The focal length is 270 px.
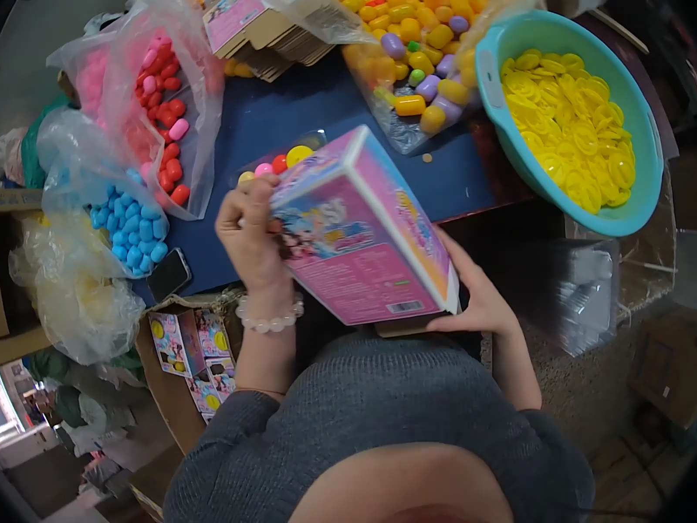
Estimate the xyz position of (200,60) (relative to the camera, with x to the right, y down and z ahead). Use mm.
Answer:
(-256, -349, 318)

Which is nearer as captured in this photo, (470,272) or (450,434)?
(450,434)

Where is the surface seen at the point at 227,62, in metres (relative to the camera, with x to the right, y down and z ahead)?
(-0.231, -0.385, 0.378)

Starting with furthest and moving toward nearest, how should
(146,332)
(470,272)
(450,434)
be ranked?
(146,332) → (470,272) → (450,434)

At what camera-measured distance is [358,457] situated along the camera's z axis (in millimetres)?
179

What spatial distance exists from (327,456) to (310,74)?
0.529 metres

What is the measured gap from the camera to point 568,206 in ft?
0.758

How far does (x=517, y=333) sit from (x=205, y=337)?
2.271 feet

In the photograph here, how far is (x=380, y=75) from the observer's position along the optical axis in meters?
0.322

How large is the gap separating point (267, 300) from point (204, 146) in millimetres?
321

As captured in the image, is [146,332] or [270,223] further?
[146,332]

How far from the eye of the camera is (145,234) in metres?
0.448

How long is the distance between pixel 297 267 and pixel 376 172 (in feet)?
0.403

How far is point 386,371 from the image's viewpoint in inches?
10.12

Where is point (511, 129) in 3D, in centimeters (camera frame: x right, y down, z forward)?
(18.1, -14.2, 23.0)

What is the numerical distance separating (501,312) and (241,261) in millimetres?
294

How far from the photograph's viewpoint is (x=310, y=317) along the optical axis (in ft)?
1.730

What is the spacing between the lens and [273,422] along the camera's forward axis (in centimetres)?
22.8

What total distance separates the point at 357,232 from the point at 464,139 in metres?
0.285

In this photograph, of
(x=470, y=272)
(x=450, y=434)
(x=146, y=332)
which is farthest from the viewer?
(x=146, y=332)

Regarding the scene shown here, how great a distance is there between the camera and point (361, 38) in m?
0.269

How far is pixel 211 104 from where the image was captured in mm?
367
